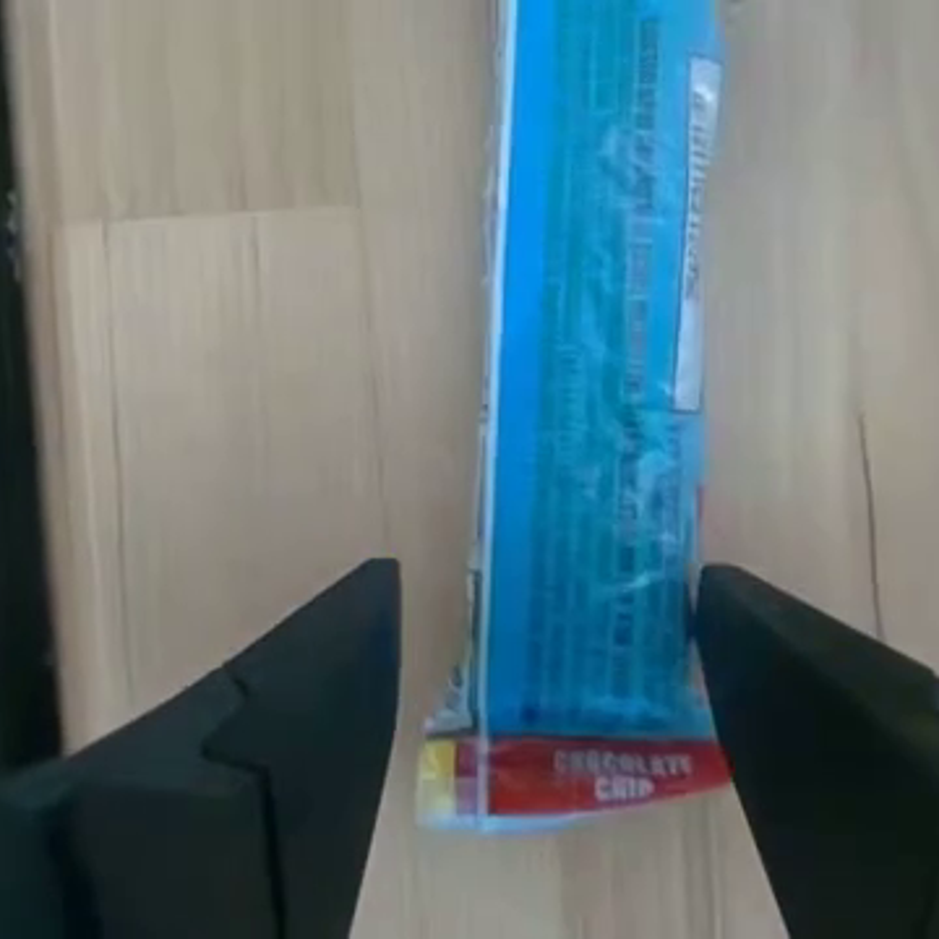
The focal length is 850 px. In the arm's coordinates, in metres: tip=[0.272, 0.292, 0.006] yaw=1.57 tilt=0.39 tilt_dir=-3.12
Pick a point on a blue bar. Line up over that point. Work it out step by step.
Blue bar: pixel (590, 392)
Spot straight below the gripper: (556, 614)
Gap right in the picture: about 0.003 m
Gap up in the picture: about 0.028 m
Picture right, in the arm's axes = (cos(yaw), sin(yaw)) = (cos(1.57), sin(1.57)) = (0.001, 1.000)
Picture up, in the arm's axes = (-sin(yaw), cos(yaw)) = (-1.000, 0.001)
Move = gap right * picture right + gap up * picture up = 0.003 * (0.001, 1.000) + 0.028 * (-1.000, 0.001) = (-0.028, 0.003) m
New position = tip + move = (0.272, 0.292) + (-0.028, 0.003) = (0.244, 0.295) m
Distance to move = sqrt((-0.028)^2 + 0.003^2) = 0.028 m
Lined up before moving (within 0.02 m)? 0.028 >= 0.02, so no
